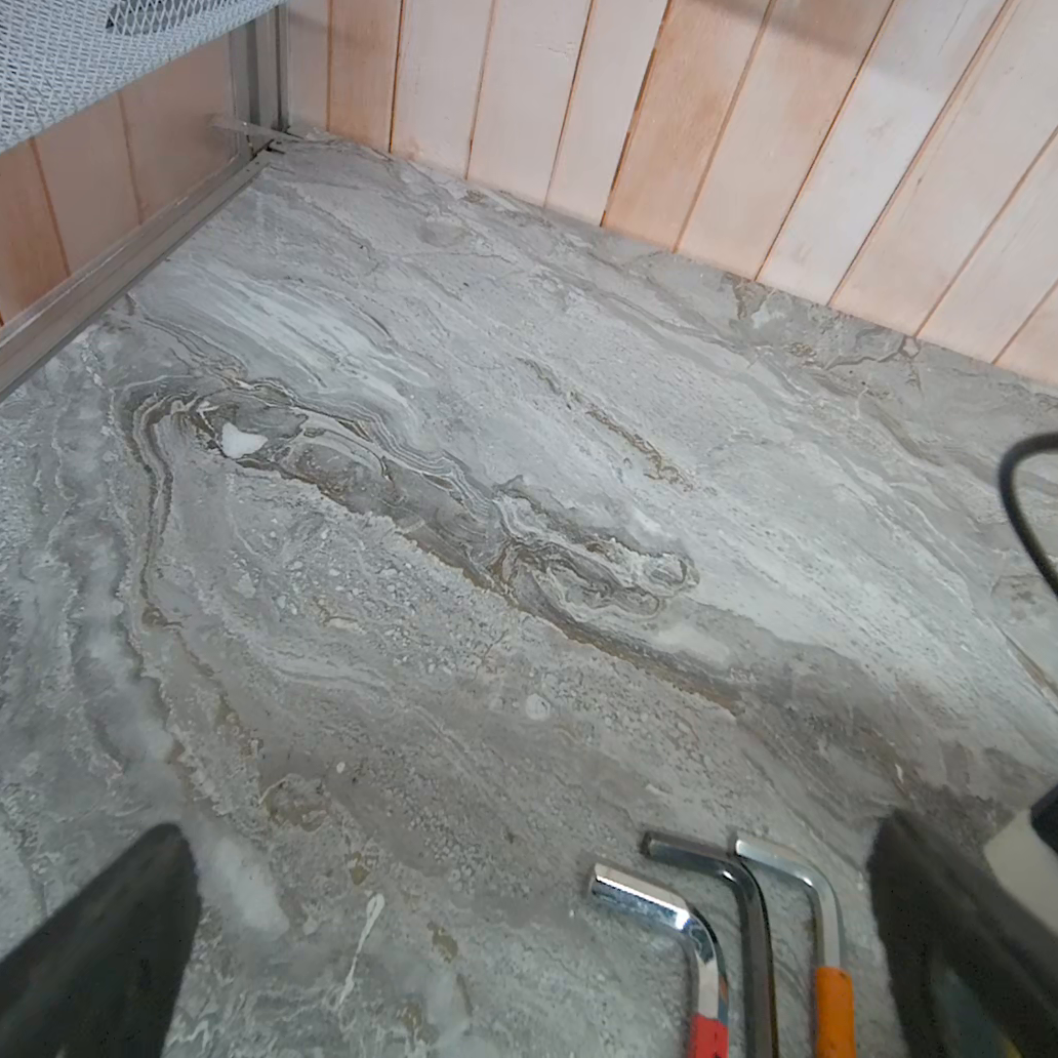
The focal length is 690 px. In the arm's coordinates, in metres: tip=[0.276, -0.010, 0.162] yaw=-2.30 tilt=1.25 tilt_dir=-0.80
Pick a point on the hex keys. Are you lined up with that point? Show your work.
Hex keys: at (759, 938)
Where the gripper would land if lowered straight down: (412, 1042)
Offset right in the image ≈ 0.116 m
Offset up in the image ≈ 0.028 m
Image right, in the arm's axes = (cos(yaw), sin(yaw)) = (cos(-2.30), sin(-2.30)) = (-0.666, -0.746)
Image up, in the arm's axes = (-sin(yaw), cos(yaw)) = (0.746, -0.666)
Move = offset right × image right + offset up × image up = 0.116 × (-0.666, -0.746) + 0.028 × (0.746, -0.666) = (-0.056, -0.105) m
New position = tip + move = (0.276, -0.010) + (-0.056, -0.105) = (0.220, -0.115) m
Distance to move = √((-0.056)² + (-0.105)²) = 0.119 m
Lined up (within 0.02 m)? 0.119 ≥ 0.02, so no
